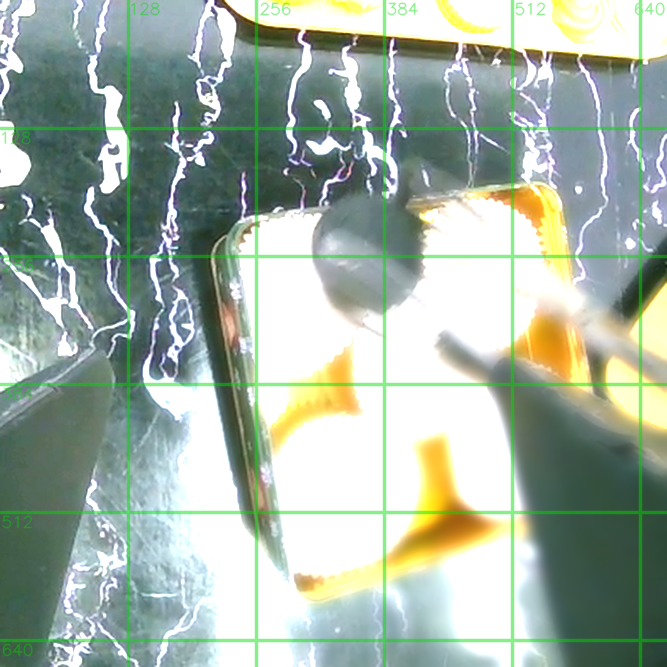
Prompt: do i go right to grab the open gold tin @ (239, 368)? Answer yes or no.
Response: No.

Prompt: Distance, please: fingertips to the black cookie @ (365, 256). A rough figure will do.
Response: Around 13 cm.

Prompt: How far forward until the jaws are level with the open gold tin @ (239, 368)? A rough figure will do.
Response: Around 9 cm.

